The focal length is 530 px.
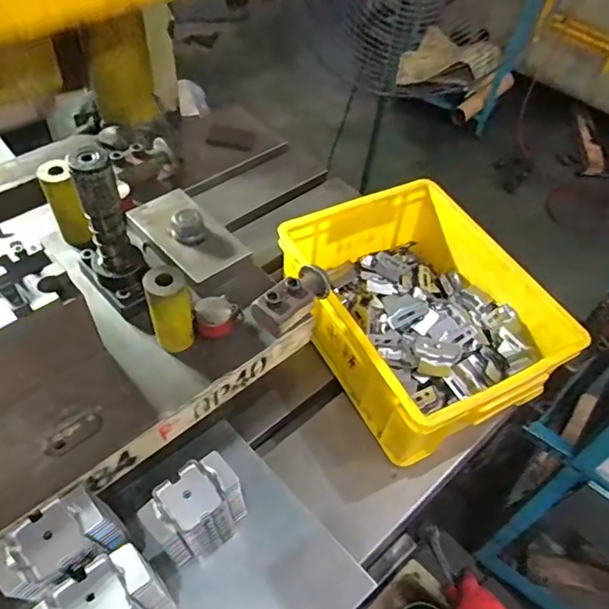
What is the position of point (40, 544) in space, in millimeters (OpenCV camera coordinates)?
(-222, 202, 437)

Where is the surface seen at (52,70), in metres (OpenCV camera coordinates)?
(-0.151, -0.140, 0.329)

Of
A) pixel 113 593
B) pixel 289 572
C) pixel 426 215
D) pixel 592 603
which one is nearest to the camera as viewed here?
pixel 113 593

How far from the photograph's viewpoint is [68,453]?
0.503 meters

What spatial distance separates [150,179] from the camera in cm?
74.3

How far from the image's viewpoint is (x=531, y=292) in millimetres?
688

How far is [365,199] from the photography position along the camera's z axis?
769mm

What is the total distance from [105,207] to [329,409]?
0.365 m

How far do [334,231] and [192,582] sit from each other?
487 mm

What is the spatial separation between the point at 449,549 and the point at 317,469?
41.67 inches

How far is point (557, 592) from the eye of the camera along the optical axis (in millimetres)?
1335

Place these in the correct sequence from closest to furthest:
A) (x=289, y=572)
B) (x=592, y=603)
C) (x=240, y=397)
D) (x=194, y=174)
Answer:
1. (x=289, y=572)
2. (x=240, y=397)
3. (x=194, y=174)
4. (x=592, y=603)

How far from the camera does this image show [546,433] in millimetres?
1003

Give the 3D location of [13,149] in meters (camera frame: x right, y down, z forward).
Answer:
(-0.587, -0.312, 1.096)

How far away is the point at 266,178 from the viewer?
100.0 cm

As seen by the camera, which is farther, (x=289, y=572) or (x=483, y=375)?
(x=483, y=375)

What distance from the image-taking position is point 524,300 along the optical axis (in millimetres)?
701

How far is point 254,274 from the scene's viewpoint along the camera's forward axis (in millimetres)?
661

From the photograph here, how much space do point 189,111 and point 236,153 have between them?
1172 mm

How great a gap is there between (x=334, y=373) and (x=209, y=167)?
535 mm

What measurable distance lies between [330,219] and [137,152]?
0.277 m

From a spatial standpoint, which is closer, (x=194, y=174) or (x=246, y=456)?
(x=246, y=456)

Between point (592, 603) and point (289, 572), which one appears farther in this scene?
point (592, 603)
